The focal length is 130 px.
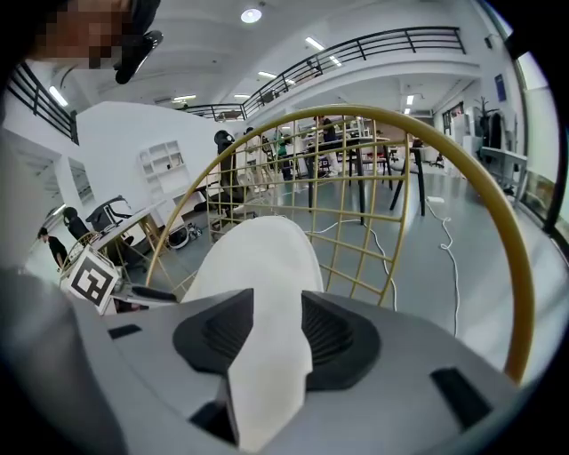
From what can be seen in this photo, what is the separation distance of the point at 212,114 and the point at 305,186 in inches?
188.47

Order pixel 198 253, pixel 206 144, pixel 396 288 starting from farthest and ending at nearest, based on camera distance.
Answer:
pixel 206 144
pixel 198 253
pixel 396 288

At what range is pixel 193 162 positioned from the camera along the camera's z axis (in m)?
2.71

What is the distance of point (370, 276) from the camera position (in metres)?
0.63

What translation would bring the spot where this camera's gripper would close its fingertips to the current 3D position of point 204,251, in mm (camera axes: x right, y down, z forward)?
(-791, 207, 1243)

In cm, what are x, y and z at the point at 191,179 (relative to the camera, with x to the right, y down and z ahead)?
(-202.7, -112.3, 277.1)

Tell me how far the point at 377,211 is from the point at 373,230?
0.42 metres

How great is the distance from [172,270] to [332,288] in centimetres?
145.4

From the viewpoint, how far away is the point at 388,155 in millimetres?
1321

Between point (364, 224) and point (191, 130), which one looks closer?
point (364, 224)

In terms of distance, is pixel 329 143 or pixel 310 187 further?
pixel 310 187

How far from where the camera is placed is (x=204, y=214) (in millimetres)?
2712

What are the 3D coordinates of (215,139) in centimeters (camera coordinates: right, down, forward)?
(-58.7, -84.3, 107.9)

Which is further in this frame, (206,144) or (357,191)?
(206,144)

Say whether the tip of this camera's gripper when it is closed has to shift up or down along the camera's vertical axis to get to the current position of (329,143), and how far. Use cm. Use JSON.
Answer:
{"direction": "up", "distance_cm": 74.6}

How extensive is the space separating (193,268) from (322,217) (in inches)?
54.21

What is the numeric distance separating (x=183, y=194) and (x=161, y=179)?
2.164 ft

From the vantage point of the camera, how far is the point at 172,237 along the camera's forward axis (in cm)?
164.5

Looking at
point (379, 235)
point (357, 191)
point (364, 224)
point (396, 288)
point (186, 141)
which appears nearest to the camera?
point (396, 288)

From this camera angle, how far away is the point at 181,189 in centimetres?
237.2

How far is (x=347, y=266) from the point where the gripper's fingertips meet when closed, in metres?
0.80

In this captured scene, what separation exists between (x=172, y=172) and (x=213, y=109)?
340.6cm

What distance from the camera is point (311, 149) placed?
3.835 feet

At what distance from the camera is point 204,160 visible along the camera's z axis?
290.4cm

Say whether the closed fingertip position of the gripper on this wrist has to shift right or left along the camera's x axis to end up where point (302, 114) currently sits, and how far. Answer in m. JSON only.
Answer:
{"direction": "right", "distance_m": 0.042}

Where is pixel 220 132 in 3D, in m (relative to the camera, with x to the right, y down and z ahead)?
(-0.556, -0.920, 1.089)

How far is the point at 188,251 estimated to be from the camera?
140.8cm
